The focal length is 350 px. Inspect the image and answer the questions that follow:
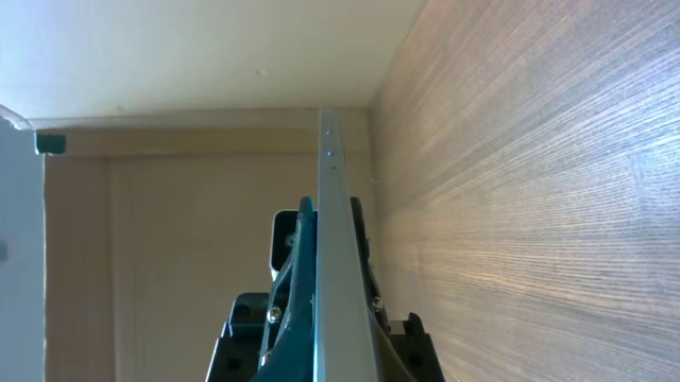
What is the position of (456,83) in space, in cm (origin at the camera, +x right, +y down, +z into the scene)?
(14.2, -12.7, 40.7)

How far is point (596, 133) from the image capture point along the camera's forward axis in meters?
0.226

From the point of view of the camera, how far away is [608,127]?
21.7cm

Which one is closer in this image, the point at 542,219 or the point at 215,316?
the point at 542,219

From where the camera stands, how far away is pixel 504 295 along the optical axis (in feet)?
1.091

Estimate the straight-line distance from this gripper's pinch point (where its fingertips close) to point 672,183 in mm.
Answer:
203

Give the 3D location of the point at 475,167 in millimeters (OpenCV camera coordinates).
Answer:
(151, -25, 375)

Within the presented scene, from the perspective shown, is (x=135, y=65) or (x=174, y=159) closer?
(x=135, y=65)

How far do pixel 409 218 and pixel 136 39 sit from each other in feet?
1.684

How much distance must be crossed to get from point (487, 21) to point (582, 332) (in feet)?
0.945

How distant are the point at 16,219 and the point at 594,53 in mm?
1584

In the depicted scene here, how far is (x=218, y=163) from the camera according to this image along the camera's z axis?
80.9cm

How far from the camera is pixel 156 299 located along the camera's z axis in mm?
750

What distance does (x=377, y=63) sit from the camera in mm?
638

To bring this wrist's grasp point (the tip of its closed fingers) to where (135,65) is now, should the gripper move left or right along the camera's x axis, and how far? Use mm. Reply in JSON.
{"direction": "left", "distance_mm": 346}

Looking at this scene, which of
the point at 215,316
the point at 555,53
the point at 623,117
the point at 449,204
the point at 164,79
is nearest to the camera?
the point at 623,117

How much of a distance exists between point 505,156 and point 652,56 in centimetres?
14.0

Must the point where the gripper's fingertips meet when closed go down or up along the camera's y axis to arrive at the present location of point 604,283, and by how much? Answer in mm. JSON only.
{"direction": "down", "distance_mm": 27}

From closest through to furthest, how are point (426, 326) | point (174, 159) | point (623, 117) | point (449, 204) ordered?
point (623, 117), point (449, 204), point (426, 326), point (174, 159)

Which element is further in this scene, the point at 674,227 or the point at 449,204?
the point at 449,204

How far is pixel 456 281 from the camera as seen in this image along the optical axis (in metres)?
0.429

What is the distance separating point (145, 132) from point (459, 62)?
0.723 metres

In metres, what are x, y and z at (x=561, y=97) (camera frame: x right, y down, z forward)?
(0.167, -0.069, 0.253)

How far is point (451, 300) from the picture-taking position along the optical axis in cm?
44.8

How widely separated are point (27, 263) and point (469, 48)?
147.4cm

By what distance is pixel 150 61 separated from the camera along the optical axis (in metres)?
0.578

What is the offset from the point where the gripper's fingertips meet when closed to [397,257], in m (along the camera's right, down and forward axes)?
(0.117, 0.094, 0.565)
